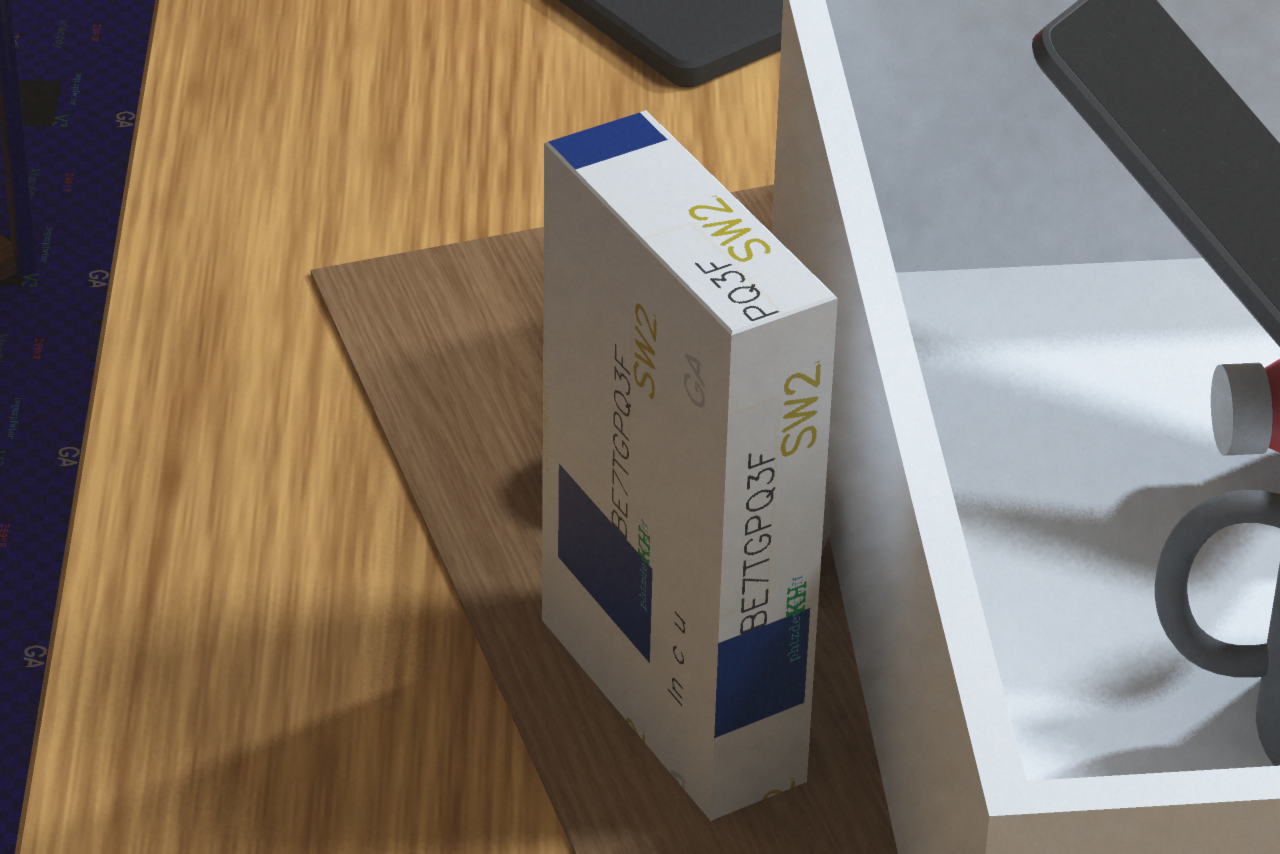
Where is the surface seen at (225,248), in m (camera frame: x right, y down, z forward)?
(-0.148, -0.064, 1.404)

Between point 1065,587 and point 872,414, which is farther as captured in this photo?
point 1065,587

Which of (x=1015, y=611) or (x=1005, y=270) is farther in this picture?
(x=1005, y=270)

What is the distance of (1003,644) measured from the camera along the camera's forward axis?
1.241 m

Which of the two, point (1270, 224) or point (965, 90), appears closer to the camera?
point (1270, 224)

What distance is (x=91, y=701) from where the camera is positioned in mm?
1220

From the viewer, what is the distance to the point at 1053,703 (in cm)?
122.0

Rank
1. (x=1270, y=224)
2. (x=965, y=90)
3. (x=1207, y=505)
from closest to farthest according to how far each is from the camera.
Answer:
(x=1207, y=505), (x=1270, y=224), (x=965, y=90)

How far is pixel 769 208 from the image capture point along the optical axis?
142.6cm

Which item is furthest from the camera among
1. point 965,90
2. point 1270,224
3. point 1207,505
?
point 965,90

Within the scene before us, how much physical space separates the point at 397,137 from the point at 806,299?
41.4 centimetres

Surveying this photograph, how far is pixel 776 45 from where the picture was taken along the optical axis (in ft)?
4.936

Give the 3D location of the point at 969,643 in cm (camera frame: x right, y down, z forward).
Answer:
(9.0, 5.9, 106.7)

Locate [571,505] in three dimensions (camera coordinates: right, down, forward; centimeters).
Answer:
(-2.1, 2.4, 119.9)

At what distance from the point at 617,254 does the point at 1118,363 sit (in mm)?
298

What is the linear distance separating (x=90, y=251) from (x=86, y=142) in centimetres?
13.9

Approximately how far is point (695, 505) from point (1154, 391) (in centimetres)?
27.7

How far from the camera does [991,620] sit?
4.101 ft

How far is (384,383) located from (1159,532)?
26.8 cm

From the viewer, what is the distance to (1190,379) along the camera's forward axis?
4.423ft

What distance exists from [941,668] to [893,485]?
0.084m

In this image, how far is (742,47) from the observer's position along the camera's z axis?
1493 mm

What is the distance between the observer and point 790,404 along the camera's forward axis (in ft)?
3.585
